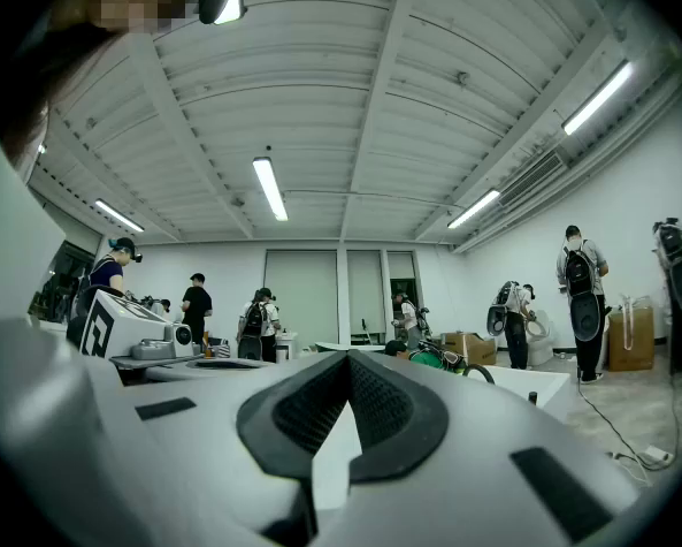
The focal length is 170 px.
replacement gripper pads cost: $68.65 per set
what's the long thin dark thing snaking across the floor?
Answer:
a cable
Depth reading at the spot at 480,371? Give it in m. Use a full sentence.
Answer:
From the lens, the spot at 480,371 is about 0.51 meters away.
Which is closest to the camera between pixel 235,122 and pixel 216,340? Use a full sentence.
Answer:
Of pixel 235,122 and pixel 216,340, the shallower in depth is pixel 235,122.
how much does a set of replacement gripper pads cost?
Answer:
$68.65
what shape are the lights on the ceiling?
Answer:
long and thin, like bars
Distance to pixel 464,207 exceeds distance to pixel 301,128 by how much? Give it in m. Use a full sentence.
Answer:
Taking pixel 301,128 as the reference, pixel 464,207 is farther away by 0.99 meters.
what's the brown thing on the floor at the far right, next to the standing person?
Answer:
a cardboard box
